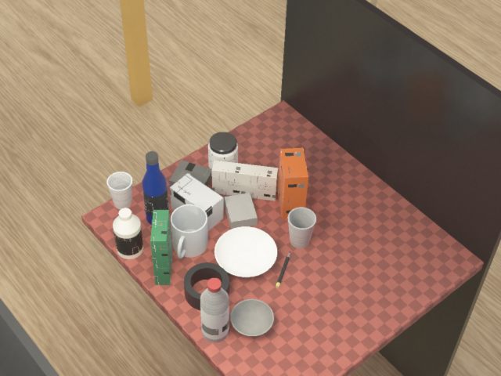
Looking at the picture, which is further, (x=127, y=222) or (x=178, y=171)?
(x=178, y=171)

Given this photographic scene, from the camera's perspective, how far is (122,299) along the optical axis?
290.8cm

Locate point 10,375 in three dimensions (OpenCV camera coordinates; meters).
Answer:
(-0.605, 0.473, 2.138)

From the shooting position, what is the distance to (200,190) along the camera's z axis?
2.148 meters

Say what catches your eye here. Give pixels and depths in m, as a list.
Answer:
- bowl [246, 251]: 2.123 m
- bottle [154, 186]: 2.068 m

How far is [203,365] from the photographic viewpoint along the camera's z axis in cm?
274.8

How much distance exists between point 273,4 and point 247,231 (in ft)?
6.970

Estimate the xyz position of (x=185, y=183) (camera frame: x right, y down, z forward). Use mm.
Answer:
(-165, -11, 2162)

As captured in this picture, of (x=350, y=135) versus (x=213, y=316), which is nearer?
(x=213, y=316)

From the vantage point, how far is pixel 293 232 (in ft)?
6.855

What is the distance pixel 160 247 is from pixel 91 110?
1.700m

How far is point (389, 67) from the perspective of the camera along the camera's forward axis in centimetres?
204.2

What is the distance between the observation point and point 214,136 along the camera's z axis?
225.5cm

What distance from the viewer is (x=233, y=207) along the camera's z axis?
218.3 centimetres

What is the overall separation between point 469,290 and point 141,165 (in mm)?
1525

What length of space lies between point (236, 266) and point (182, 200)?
22.1 cm

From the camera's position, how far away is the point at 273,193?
2.216 metres

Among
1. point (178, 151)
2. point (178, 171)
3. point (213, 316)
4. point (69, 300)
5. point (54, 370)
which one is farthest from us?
point (178, 151)
